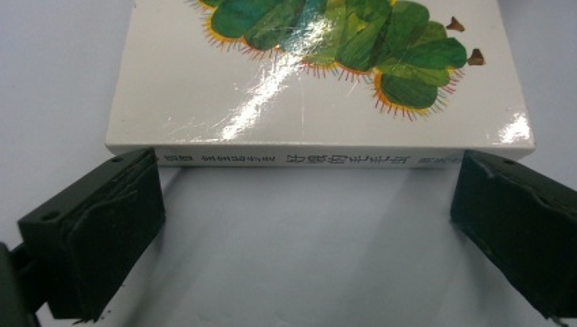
(1) how far the book at (320, 82) from the surface at (456, 156)
Solution: approximately 47 mm
(2) how far away is the book at (320, 82) from the camera in this shot
Solution: approximately 91 mm
(3) Kindly provide the distance between the surface at (229, 239) and the surface at (89, 75).
Solution: approximately 84 mm
(4) In this picture, how far from the camera is the surface at (270, 66)?
Solution: approximately 93 mm
(5) Looking at this photo, is the surface at (456, 156) farther from the camera than the surface at (89, 75)? Return a boolean.
Solution: false
(6) Depth to the surface at (229, 239), please.
Solution: approximately 89 mm
